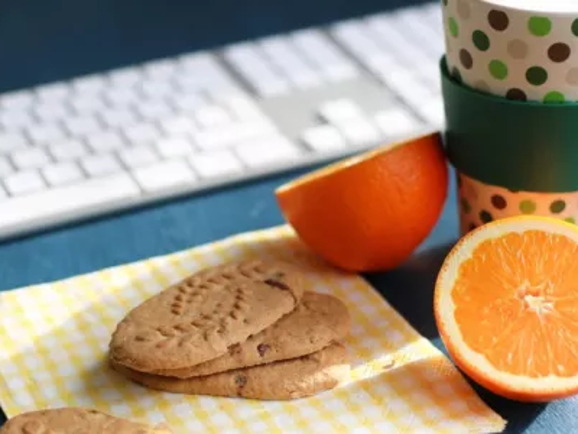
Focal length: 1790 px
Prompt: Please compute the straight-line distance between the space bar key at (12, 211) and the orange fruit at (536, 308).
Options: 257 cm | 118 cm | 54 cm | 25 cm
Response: 25 cm

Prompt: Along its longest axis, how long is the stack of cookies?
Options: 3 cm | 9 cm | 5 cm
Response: 9 cm

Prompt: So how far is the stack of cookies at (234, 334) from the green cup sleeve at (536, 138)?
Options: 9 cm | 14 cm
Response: 14 cm

